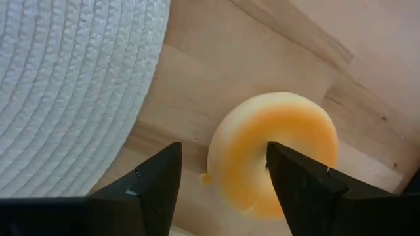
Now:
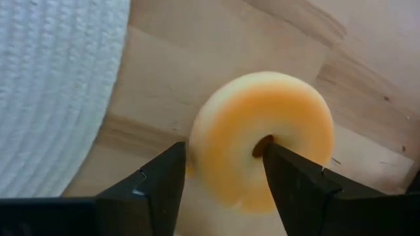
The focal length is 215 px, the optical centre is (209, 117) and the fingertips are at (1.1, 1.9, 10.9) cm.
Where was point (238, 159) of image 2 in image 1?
[251, 168]
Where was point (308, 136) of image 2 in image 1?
[316, 151]
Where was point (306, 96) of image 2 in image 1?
[316, 116]
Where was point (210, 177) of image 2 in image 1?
[227, 185]
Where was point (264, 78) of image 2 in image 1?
[280, 98]
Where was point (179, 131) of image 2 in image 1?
[199, 141]
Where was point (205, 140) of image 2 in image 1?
[223, 150]
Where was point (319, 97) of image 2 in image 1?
[326, 116]
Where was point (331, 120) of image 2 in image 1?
[335, 138]
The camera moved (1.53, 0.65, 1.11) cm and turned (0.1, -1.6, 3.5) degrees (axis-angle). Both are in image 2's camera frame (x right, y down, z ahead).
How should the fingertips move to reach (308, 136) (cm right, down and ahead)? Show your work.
Same point in image 1: (316, 151)
Lens distortion: small
Corrected for the turn = (316, 151) rotated by (-0.1, 1.6, -3.5) degrees = (326, 145)
Disparity in x = 326 − 308 = 18 px
Pixels from centre = 326 − 209 = 117 px
Depth = (focal length × move right − pixels from centre × move ahead) / disparity = (215 × 1.53 − 117 × 1.11) / 18 = (328.95 − 129.87) / 18 = 199.08 / 18 = 11.1 cm
Right of the camera = (x − centre x) × depth / focal length = (308 − 209) × 11.1 / 215 = 5.1 cm
Down from the camera = (y − centre y) × depth / focal length = (136 − 117) × 11.1 / 215 = 1.0 cm
Offset = (right, down, depth) − fingertips = (5.1, 1.0, 11.1) − (1.1, 1.9, 10.9) = (4.0, -0.9, 0.2) cm
If I closed now, would that point be between the fingertips? maybe
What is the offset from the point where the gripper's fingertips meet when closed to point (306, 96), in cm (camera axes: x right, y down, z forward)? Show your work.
Same point in image 1: (316, 116)
Lens distortion: small
Corrected for the turn = (316, 116) rotated by (-0.1, 1.6, -3.5) degrees = (323, 110)
Disparity in x = 323 − 306 = 17 px
Pixels from centre = 323 − 209 = 114 px
Depth = (focal length × move right − pixels from centre × move ahead) / disparity = (215 × 1.53 − 114 × 1.11) / 17 = (328.95 − 126.54) / 17 = 202.41 / 17 = 11.9 cm
Right of the camera = (x − centre x) × depth / focal length = (306 − 209) × 11.9 / 215 = 5.4 cm
Down from the camera = (y − centre y) × depth / focal length = (96 − 117) × 11.9 / 215 = -1.2 cm
Offset = (right, down, depth) − fingertips = (5.4, -1.2, 11.9) − (1.1, 1.9, 10.9) = (4.3, -3.1, 1.0) cm
If I closed now, would that point be between the fingertips? no
